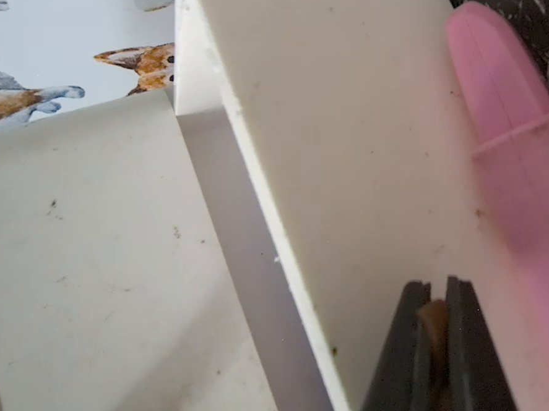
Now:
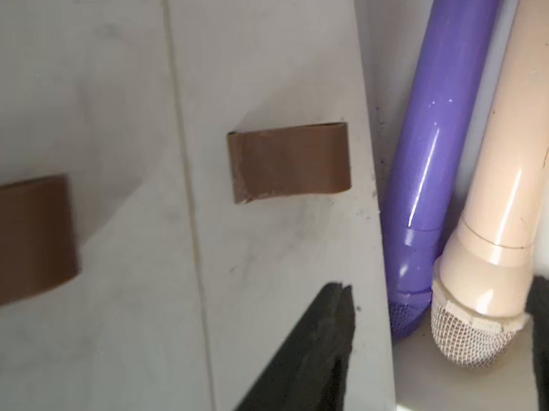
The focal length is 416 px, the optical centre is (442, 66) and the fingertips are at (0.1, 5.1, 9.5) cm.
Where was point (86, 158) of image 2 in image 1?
out of view
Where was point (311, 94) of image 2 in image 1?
[176, 370]
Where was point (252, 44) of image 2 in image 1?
[97, 360]
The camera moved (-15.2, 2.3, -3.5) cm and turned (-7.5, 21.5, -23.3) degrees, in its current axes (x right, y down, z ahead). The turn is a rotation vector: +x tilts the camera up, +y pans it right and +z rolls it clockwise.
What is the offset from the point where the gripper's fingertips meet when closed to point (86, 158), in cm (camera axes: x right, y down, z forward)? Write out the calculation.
Same point in image 1: out of view, so can't triangulate
Estimated depth ≈ 10.0 cm
Right of the camera = (x - centre x) × depth / focal length = (86 - 442) × 10.0 / 416 = -8.6 cm
Down from the camera = (y - centre y) × depth / focal length = (158 - 66) × 10.0 / 416 = 2.2 cm
Offset = (right, down, depth) - fingertips = (-8.6, 2.2, 10.0) - (0.1, 5.1, 9.5) = (-8.7, -2.9, 0.5) cm
Is that point where the fingertips would close? no
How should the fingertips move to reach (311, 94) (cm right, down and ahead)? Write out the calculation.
Same point in image 1: (176, 370)
Lens distortion: small
With the camera's turn undone = (176, 370) rotated by (7.5, -21.5, 23.3) degrees = (-240, 204)
Shift in x = -240 - 311 = -551 px
Pixels from centre = -240 - 442 = -682 px
Depth = (focal length × move right - pixels from centre × move ahead) / shift = (416 × (-15.2) - (-682) × (-3.5)) / (-551) = (-6323.2 - 2387) / (-551) = -8710.2 / (-551) = 15.8 cm
Right of the camera = (x - centre x) × depth / focal length = (311 - 442) × 15.8 / 416 = -5.0 cm
Down from the camera = (y - centre y) × depth / focal length = (94 - 66) × 15.8 / 416 = 1.1 cm
Offset = (right, down, depth) - fingertips = (-5.0, 1.1, 15.8) - (0.1, 5.1, 9.5) = (-5.1, -4.0, 6.3) cm
Is that point where the fingertips would close? no
